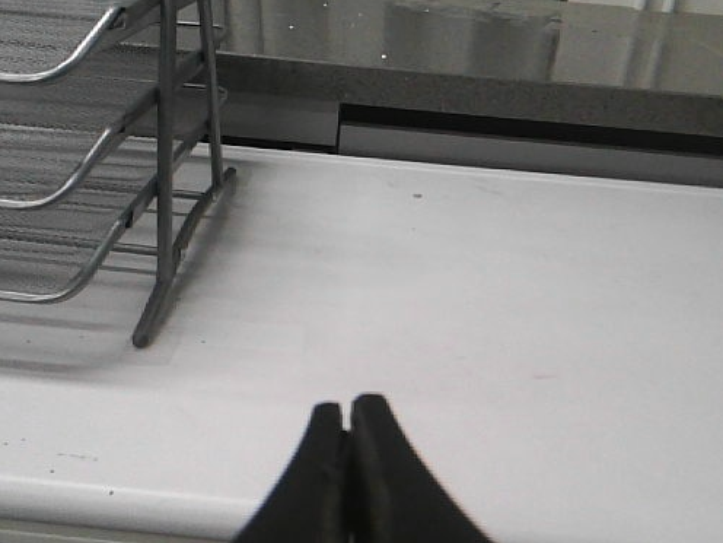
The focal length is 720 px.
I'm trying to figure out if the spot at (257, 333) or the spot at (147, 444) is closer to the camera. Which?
The spot at (147, 444).
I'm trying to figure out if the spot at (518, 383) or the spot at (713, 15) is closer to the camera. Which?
The spot at (518, 383).
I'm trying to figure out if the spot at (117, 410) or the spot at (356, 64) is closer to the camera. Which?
The spot at (117, 410).
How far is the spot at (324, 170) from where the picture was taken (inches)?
27.7 inches.
